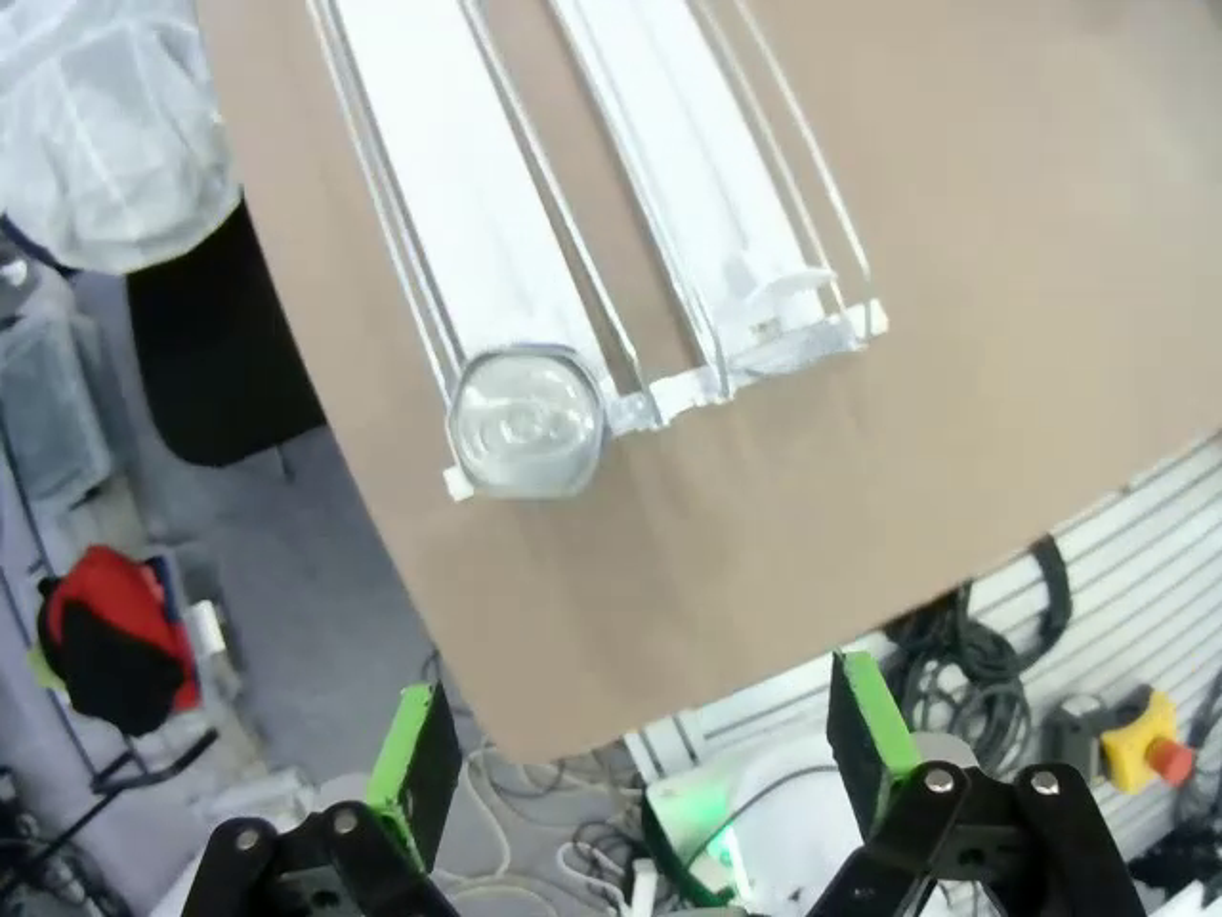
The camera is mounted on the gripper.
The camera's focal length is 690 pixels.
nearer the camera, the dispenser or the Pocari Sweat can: The Pocari Sweat can
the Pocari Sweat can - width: 2 inches
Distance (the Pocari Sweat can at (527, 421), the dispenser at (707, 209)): 7 inches
